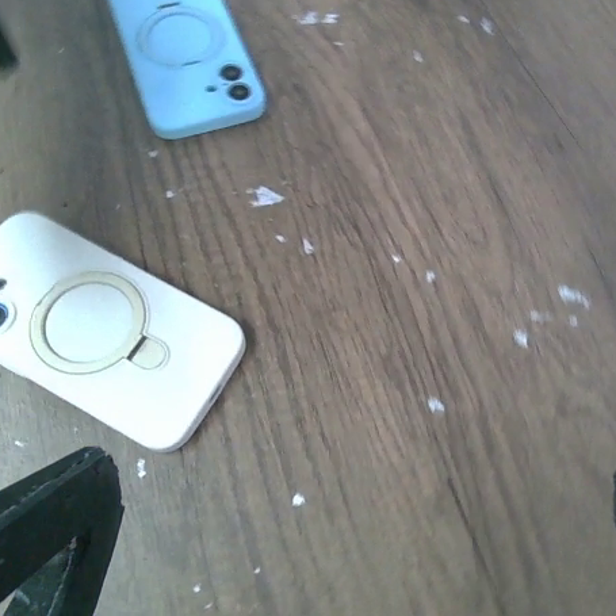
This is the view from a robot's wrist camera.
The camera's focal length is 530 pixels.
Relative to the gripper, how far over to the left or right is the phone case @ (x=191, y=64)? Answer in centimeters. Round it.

12 centimetres left, roughly.

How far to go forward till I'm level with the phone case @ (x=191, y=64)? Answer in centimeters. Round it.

31 centimetres forward.

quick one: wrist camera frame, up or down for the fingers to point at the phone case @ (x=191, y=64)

Up, toward the phone case @ (x=191, y=64).

